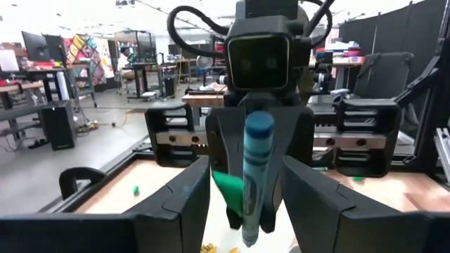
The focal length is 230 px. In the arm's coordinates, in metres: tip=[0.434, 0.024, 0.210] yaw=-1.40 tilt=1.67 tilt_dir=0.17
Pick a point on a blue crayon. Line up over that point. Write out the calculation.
Blue crayon: at (260, 122)
Spot straight below the gripper: (246, 232)
Offset right in the image ≈ 0.001 m
Offset up in the image ≈ -0.027 m (measured in the arm's xy plane; from this camera angle, the point appears above the landing spot)
Image right, in the arm's axes = (cos(yaw), sin(yaw)) = (cos(-1.40), sin(-1.40)) = (0.170, -0.985)
Image up, in the arm's axes = (-sin(yaw), cos(yaw)) = (0.985, 0.170)
Move = offset right · image right + offset up · image up = 0.001 · (0.170, -0.985) + (-0.027) · (0.985, 0.170) = (-0.026, -0.006) m
New position = tip + move = (0.434, 0.024) + (-0.026, -0.006) = (0.408, 0.018) m
Distance to move = √((-0.026)² + (-0.006)²) = 0.027 m
Already lined up (within 0.02 m)? 0.027 ≥ 0.02, so no
